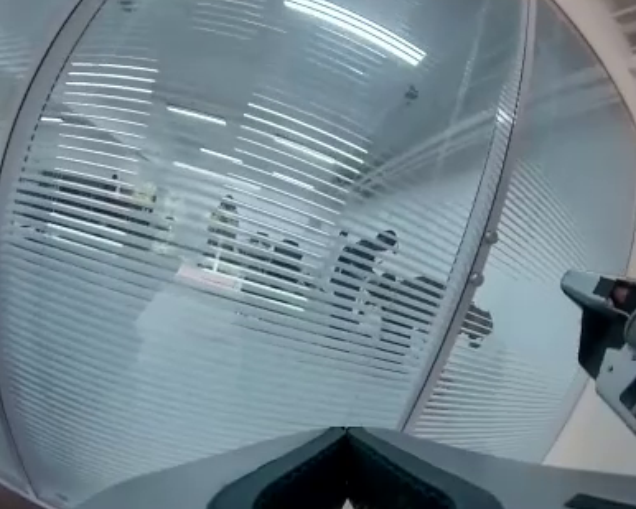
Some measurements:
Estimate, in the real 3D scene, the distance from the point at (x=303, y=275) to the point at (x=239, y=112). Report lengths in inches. The point at (x=239, y=112) lies at a distance from the point at (x=303, y=275) of about 11.1 inches.
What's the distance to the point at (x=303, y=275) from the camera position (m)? The camera sees the point at (x=303, y=275) at a depth of 0.410 metres.
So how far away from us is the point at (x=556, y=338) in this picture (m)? Relative to the camera, the point at (x=556, y=338) sits at a depth of 0.574 metres.
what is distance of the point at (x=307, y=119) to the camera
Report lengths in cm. The point at (x=307, y=119) has a depth from the camera of 39.6 centimetres.
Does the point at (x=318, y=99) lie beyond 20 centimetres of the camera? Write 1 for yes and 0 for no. 1
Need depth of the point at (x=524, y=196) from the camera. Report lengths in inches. Looking through the camera, the point at (x=524, y=196) is about 19.2 inches away.
